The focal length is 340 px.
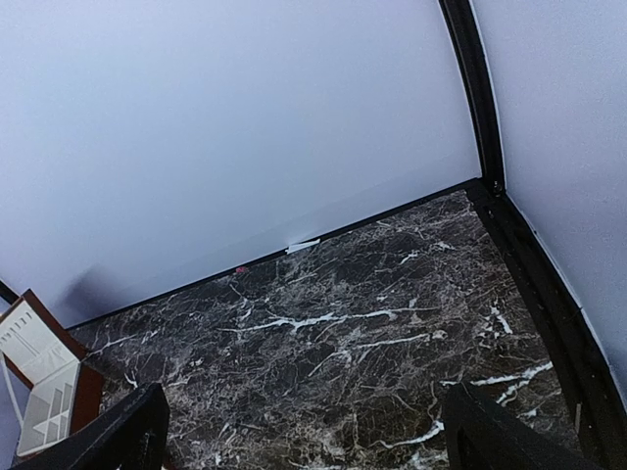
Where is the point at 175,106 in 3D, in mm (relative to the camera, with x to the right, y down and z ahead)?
(-180, -181, 423)

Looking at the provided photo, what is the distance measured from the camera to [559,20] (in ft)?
0.551

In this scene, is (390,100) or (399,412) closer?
(399,412)

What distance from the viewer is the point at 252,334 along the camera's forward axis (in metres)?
0.466

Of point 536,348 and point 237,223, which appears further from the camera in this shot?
point 237,223

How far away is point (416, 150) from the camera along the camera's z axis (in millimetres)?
469

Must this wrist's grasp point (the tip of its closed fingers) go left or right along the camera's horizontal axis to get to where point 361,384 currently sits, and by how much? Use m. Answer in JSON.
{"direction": "right", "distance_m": 0.062}

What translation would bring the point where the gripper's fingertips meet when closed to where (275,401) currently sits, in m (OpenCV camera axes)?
(-0.035, 0.148, 0.276)

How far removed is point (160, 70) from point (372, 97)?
29.0 cm

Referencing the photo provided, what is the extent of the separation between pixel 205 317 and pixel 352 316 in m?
0.262

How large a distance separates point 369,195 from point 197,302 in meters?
0.354

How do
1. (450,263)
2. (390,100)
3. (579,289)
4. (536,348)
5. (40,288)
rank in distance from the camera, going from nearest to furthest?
(536,348) < (579,289) < (450,263) < (390,100) < (40,288)

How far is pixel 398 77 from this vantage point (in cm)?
39.9

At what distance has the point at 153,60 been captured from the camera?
376 millimetres

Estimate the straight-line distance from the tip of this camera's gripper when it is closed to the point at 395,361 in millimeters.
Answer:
281

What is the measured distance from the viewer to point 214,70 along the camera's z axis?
0.394 metres

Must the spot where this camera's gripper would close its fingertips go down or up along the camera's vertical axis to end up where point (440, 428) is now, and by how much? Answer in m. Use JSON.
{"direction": "down", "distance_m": 0.132}

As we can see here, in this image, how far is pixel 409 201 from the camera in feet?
1.731

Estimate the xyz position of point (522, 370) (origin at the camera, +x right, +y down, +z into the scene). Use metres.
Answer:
(0.214, 0.132, 0.262)

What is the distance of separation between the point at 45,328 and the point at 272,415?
1.612 feet

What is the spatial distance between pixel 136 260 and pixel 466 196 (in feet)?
2.018

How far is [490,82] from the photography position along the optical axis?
36.7 cm

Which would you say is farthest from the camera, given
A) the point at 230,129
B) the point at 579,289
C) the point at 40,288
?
the point at 40,288

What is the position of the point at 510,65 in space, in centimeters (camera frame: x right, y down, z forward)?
(23.0, -19.0, 29.1)

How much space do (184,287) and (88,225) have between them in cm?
23.1

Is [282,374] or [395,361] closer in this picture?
[395,361]

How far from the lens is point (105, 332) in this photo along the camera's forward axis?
66.1 cm
